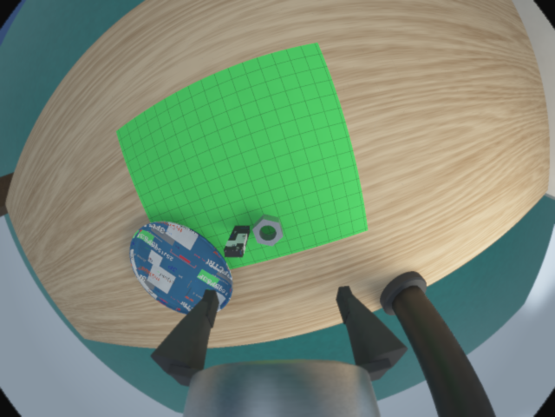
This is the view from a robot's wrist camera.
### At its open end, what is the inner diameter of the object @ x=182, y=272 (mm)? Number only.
173

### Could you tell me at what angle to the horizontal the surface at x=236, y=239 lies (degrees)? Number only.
90

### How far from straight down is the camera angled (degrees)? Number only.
20

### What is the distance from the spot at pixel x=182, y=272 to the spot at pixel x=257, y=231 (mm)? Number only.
146

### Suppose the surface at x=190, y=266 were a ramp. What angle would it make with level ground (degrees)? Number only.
0

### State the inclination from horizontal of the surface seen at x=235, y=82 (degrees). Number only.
0

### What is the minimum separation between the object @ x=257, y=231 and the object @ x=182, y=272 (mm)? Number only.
54

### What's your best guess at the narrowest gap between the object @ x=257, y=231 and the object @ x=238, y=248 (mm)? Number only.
6

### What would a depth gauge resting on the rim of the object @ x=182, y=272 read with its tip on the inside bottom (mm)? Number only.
10

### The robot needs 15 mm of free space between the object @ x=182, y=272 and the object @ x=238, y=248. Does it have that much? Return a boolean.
True

